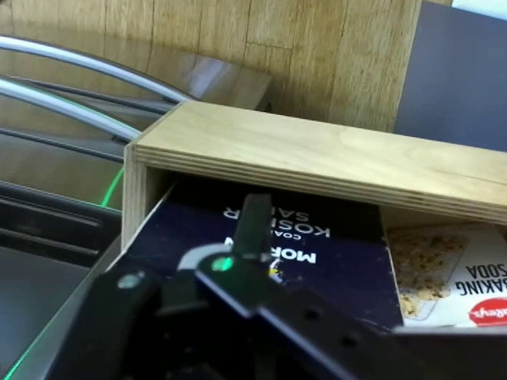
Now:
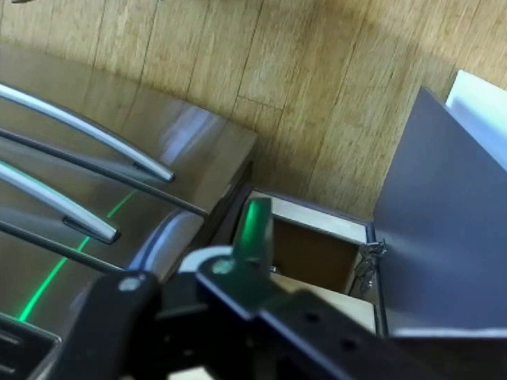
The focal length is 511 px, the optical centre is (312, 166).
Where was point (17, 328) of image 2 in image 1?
[98, 213]
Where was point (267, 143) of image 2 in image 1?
[282, 84]
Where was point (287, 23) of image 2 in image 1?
out of view
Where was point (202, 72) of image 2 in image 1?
[209, 24]
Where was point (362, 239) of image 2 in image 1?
hidden
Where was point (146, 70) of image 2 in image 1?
[156, 31]
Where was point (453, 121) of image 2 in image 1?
[458, 10]
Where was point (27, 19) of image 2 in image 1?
out of view
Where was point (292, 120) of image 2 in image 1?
[302, 58]
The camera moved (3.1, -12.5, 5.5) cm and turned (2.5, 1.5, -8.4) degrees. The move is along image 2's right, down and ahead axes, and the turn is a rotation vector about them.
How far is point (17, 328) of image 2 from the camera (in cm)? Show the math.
In image 1: (98, 213)
Lens distortion: small
With the camera's turn undone = (98, 213) rotated by (-2.5, -1.5, 8.4) degrees = (75, 203)
Parallax in y = 203 - 328 = -125 px
Pixels from centre = 203 - 166 = 37 px
Depth = (focal length * move down - pixels from centre * move ahead) / parallax = (511 * (-12.5) - 37 * 5.5) / (-125) = (-6387.5 - 203.5) / (-125) = -6591 / (-125) = 52.7 cm
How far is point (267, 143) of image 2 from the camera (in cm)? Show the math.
In image 1: (282, 84)
Lens distortion: small
With the camera's turn undone = (282, 84) rotated by (-2.5, -1.5, 8.4) degrees = (279, 102)
Parallax in y = 102 - 143 = -41 px
Pixels from centre = 102 - 166 = -64 px
Depth = (focal length * move down - pixels from centre * move ahead) / parallax = (511 * (-12.5) - (-64) * 5.5) / (-41) = (-6387.5 - (-352)) / (-41) = -6035.5 / (-41) = 147.2 cm
